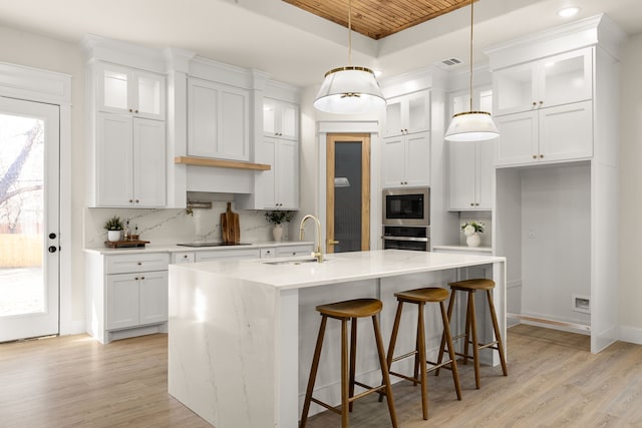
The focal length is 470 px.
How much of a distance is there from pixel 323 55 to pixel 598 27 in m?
2.63

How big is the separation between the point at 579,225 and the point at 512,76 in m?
1.70

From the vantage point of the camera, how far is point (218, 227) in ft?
19.1

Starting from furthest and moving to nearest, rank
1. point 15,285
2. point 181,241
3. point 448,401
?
1. point 181,241
2. point 15,285
3. point 448,401

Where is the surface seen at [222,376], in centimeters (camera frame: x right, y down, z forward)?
(-56, 92, 263)

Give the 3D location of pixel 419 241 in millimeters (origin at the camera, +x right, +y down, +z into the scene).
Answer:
(1190, 326, 5613)

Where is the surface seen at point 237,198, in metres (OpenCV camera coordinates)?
(-1.07, -0.19, 5.98)

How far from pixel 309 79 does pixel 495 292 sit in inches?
144

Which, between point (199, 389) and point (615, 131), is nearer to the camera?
point (199, 389)

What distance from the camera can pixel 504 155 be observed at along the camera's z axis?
15.5 feet

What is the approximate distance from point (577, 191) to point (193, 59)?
434 centimetres

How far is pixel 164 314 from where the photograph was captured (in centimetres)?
475

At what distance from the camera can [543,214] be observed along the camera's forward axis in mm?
5117

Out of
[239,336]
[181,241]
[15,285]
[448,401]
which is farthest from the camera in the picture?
[181,241]

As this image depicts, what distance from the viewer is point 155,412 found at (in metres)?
2.84

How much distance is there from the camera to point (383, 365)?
104 inches

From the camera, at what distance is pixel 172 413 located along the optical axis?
9.28ft

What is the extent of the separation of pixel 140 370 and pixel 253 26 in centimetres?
316

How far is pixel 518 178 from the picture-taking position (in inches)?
205

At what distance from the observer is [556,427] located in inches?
105

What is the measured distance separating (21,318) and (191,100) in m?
2.75

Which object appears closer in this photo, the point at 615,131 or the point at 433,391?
the point at 433,391

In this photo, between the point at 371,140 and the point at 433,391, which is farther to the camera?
the point at 371,140
